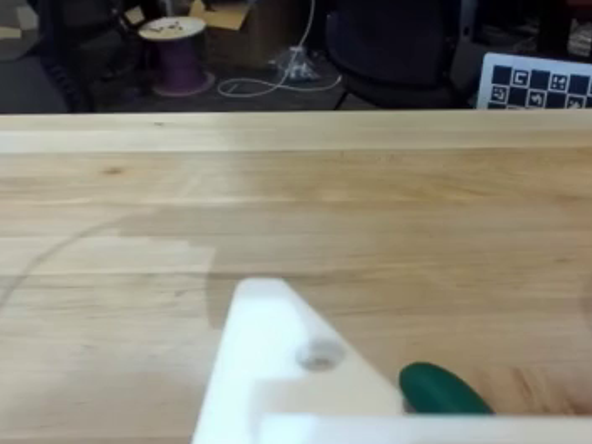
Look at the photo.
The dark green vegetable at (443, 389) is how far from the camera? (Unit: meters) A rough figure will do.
0.32
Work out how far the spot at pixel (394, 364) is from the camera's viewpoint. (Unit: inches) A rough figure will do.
15
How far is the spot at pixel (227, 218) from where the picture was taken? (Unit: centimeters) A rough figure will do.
52
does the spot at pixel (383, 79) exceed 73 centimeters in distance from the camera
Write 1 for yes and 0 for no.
1
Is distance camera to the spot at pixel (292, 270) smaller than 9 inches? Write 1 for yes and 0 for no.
0
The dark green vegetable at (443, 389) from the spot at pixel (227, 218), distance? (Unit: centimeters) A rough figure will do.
26
